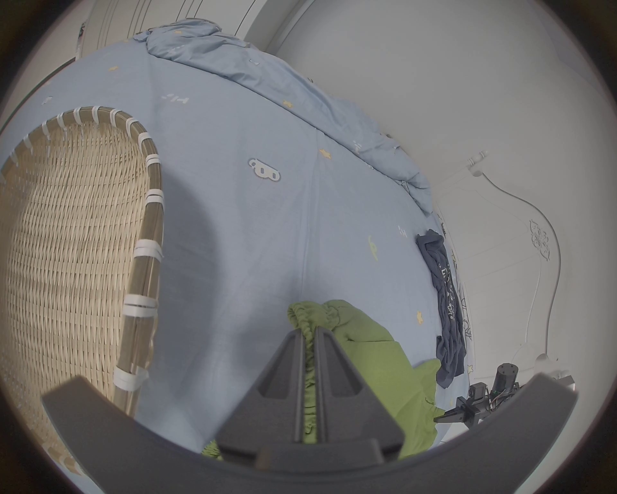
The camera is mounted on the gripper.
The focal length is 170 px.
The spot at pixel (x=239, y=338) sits 132 mm from the camera.
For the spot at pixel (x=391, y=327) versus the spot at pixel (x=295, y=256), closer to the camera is the spot at pixel (x=295, y=256).
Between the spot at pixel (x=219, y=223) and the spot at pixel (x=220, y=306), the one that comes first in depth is the spot at pixel (x=220, y=306).
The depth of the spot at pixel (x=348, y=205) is 318 mm.
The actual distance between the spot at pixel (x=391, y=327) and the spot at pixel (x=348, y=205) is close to 243 mm.
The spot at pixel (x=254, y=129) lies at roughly 251 mm from the camera.
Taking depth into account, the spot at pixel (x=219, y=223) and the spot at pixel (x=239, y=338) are 116 mm apart.
